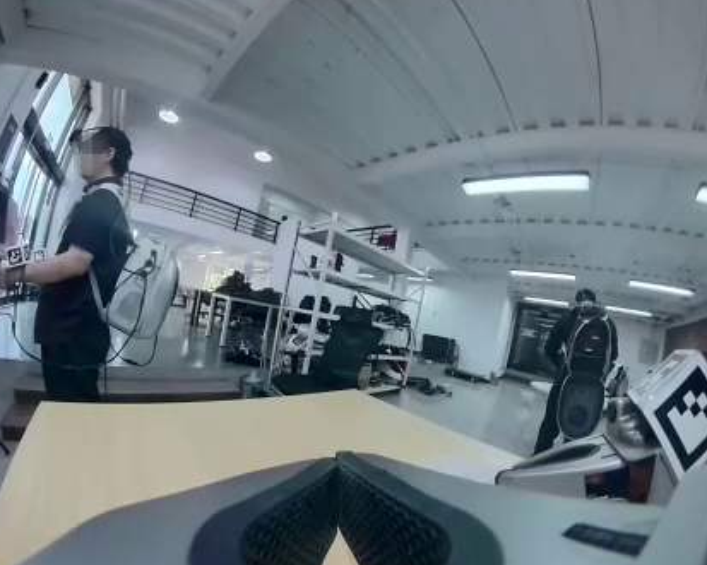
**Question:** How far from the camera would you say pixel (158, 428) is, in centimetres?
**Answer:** Approx. 36.8 centimetres

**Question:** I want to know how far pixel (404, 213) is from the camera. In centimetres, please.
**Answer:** Approx. 401.4 centimetres

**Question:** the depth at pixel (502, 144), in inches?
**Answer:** Approx. 79.8 inches

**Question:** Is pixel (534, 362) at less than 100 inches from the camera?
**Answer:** Nope

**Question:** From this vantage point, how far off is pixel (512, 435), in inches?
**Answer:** Approx. 97.8 inches

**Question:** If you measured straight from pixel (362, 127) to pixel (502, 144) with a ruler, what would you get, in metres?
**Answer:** Approx. 1.260 metres

